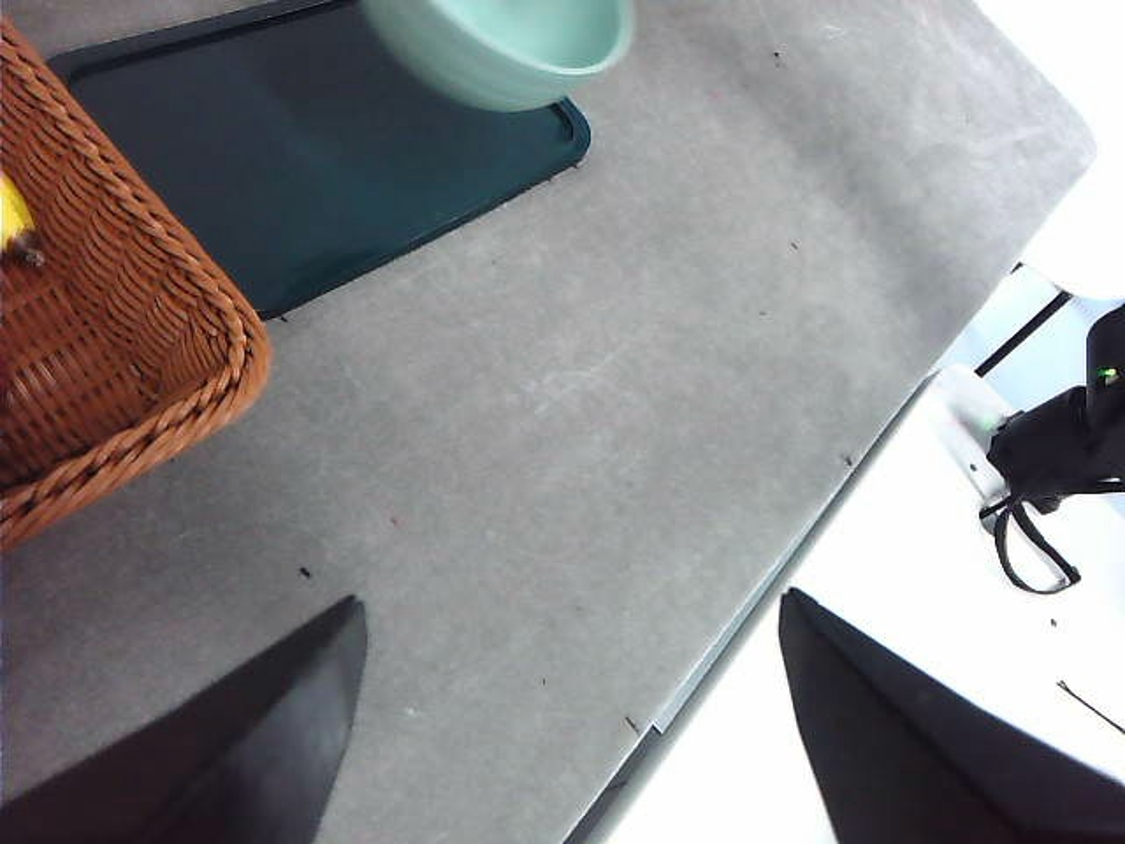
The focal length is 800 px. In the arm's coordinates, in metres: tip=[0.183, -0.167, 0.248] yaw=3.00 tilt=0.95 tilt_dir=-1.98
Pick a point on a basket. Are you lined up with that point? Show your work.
Basket: at (134, 350)
Where the gripper would land if lowered straight down: (376, 790)
Offset right in the image ≈ -0.121 m
Offset up in the image ≈ 0.156 m
Image right, in the arm's axes = (cos(yaw), sin(yaw)) = (cos(3.00), sin(3.00)) = (-0.990, 0.141)
Image up, in the arm's axes = (-sin(yaw), cos(yaw)) = (-0.141, -0.990)
Move = offset right × image right + offset up × image up = -0.121 × (-0.990, 0.141) + 0.156 × (-0.141, -0.990) = (0.098, -0.172) m
Goal = tip + move = (0.183, -0.167) + (0.098, -0.172) = (0.281, -0.339) m
Distance to move = √(0.098² + (-0.172)²) = 0.198 m
Lined up (within 0.02 m)? 0.198 ≥ 0.02, so no
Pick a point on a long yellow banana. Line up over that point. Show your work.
Long yellow banana: at (18, 227)
Where the gripper would land if lowered straight down: (376, 790)
Offset right in the image ≈ -0.164 m
Offset up in the image ≈ 0.180 m
Image right, in the arm's axes = (cos(yaw), sin(yaw)) = (cos(3.00), sin(3.00)) = (-0.990, 0.141)
Image up, in the arm's axes = (-sin(yaw), cos(yaw)) = (-0.141, -0.990)
Move = offset right × image right + offset up × image up = -0.164 × (-0.990, 0.141) + 0.180 × (-0.141, -0.990) = (0.137, -0.201) m
Goal = tip + move = (0.183, -0.167) + (0.137, -0.201) = (0.320, -0.368) m
Distance to move = √(0.137² + (-0.201)²) = 0.243 m
Lined up already (within 0.02 m)? 0.243 ≥ 0.02, so no
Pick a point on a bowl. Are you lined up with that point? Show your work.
Bowl: at (494, 53)
Where the gripper would land if lowered straight down: (376, 790)
Offset right in the image ≈ 0.000 m
Offset up in the image ≈ 0.296 m
Image right, in the arm's axes = (cos(yaw), sin(yaw)) = (cos(3.00), sin(3.00)) = (-0.990, 0.141)
Image up, in the arm's axes = (-sin(yaw), cos(yaw)) = (-0.141, -0.990)
Move = offset right × image right + offset up × image up = 0.000 × (-0.990, 0.141) + 0.296 × (-0.141, -0.990) = (-0.042, -0.293) m
Goal = tip + move = (0.183, -0.167) + (-0.042, -0.293) = (0.141, -0.460) m
Distance to move = √((-0.042)² + (-0.293)²) = 0.296 m
Lined up (within 0.02 m)? 0.296 ≥ 0.02, so no
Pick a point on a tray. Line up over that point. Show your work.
Tray: at (299, 150)
Where the gripper would land if lowered straight down: (376, 790)
Offset right in the image ≈ -0.081 m
Offset up in the image ≈ 0.298 m
Image right, in the arm's axes = (cos(yaw), sin(yaw)) = (cos(3.00), sin(3.00)) = (-0.990, 0.141)
Image up, in the arm's axes = (-sin(yaw), cos(yaw)) = (-0.141, -0.990)
Move = offset right × image right + offset up × image up = -0.081 × (-0.990, 0.141) + 0.298 × (-0.141, -0.990) = (0.038, -0.306) m
Goal = tip + move = (0.183, -0.167) + (0.038, -0.306) = (0.221, -0.473) m
Distance to move = √(0.038² + (-0.306)²) = 0.308 m
Lined up already (within 0.02 m)? 0.308 ≥ 0.02, so no
